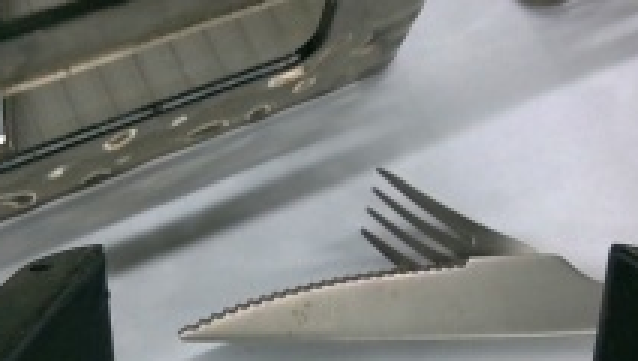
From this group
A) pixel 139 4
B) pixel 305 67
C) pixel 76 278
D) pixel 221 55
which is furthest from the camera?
pixel 221 55

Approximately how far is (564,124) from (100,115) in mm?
132

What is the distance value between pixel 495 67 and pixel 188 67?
0.09m

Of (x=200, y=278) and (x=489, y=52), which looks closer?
(x=200, y=278)

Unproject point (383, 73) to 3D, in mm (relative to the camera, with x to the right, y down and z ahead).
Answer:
(19, -31, 193)

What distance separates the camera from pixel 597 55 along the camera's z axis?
206mm

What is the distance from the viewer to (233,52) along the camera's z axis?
0.601 feet

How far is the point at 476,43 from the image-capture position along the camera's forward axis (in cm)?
20.1

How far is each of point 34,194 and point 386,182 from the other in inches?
3.59

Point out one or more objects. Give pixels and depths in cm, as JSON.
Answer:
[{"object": "fork tines", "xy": [428, 227], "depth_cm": 17.8}, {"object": "serrated knife blade", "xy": [389, 305], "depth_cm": 15.4}]

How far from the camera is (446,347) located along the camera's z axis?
0.17m

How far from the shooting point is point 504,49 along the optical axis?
202mm

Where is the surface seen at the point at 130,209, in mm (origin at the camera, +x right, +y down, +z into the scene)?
(-49, 8, 169)

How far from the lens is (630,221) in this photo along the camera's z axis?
190mm

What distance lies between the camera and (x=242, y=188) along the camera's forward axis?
6.90 inches

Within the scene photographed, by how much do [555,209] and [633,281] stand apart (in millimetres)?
99

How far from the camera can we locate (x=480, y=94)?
19.6 cm

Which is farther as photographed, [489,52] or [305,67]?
[489,52]
